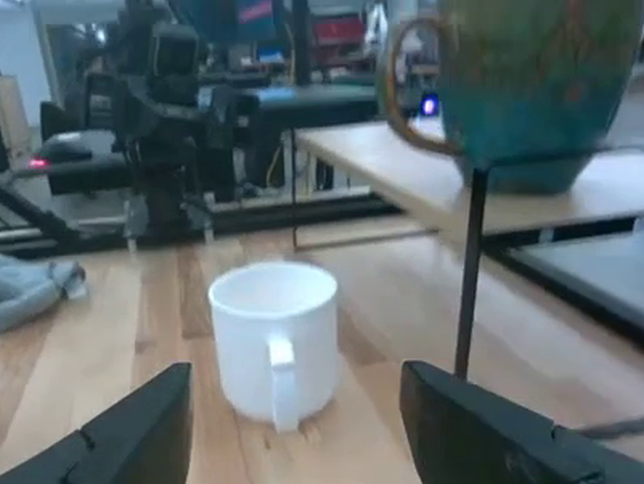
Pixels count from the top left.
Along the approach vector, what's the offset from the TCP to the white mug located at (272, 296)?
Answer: 26.8 cm from the fingertips.
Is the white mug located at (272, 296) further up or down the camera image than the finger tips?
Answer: The white mug located at (272, 296) is further up in the camera image.
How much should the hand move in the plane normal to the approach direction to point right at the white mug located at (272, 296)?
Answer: Shift 0.7 cm right and 8.6 cm down.
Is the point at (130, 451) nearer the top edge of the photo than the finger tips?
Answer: No.
